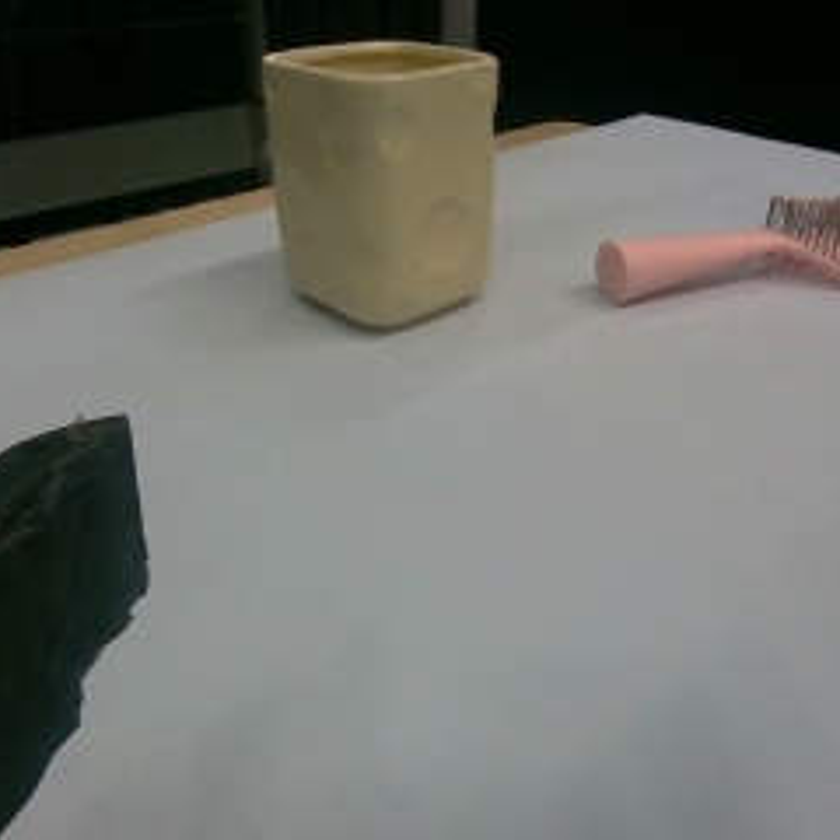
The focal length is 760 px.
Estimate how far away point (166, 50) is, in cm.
167.7
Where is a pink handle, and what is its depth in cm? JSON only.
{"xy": [642, 267], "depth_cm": 36.6}
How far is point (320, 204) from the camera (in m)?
0.327
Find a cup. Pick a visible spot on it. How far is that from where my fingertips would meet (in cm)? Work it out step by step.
Where the fingertips would meet: at (512, 434), depth ≈ 11.2 cm
Cup: at (379, 106), depth ≈ 29.0 cm
Forward = object depth − fingertip depth = 29.0 − 11.2 = 17.8 cm
Right of the fingertips ≈ -3.5 cm
Down from the fingertips ≈ -12.2 cm
Straight-line distance = √(forward² + right² + down²) = √(17.8² + (-3.5)² + (-12.2)²) = 21.9 cm
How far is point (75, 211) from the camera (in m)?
1.734
